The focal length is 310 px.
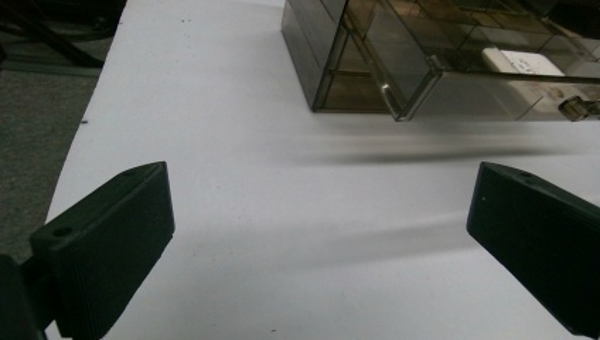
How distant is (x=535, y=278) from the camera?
2.95 inches

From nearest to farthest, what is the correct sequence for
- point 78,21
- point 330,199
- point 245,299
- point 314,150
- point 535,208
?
1. point 535,208
2. point 245,299
3. point 330,199
4. point 314,150
5. point 78,21

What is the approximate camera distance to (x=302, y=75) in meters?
0.259

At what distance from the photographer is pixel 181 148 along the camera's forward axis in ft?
0.628

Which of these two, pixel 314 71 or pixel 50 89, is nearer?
pixel 314 71

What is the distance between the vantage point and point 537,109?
6.51 inches

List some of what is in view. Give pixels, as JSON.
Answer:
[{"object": "smoky clear plastic box", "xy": [440, 58]}]

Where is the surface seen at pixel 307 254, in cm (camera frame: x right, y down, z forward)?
(0.4, 4.5, 16.6)

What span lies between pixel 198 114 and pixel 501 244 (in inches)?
7.50

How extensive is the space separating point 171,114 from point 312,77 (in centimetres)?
10.6

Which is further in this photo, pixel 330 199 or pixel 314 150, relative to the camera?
pixel 314 150

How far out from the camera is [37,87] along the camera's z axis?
40.30 inches

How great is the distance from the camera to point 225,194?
0.177m

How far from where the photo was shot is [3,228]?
725 millimetres

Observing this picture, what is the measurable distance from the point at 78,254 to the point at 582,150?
39.0 cm

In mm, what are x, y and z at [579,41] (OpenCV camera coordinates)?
(217, -100, 237)

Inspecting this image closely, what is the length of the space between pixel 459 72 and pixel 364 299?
116mm

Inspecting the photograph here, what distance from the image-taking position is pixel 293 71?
0.273 metres
